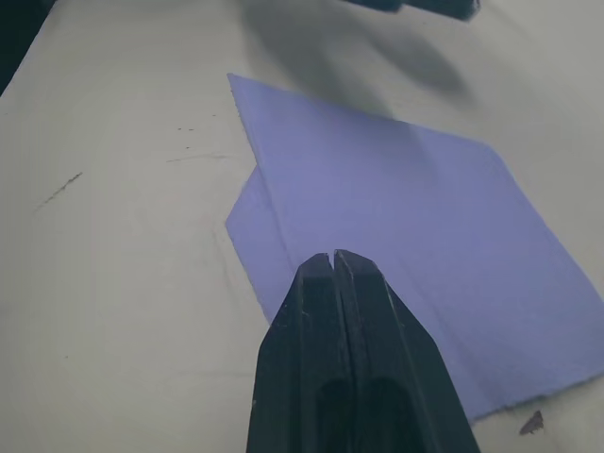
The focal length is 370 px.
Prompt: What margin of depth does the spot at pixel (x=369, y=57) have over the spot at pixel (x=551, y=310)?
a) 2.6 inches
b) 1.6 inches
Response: a

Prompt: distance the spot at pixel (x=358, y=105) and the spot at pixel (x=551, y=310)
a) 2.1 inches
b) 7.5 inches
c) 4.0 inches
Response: c

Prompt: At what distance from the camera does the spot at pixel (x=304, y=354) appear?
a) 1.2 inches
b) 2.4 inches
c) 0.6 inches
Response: b

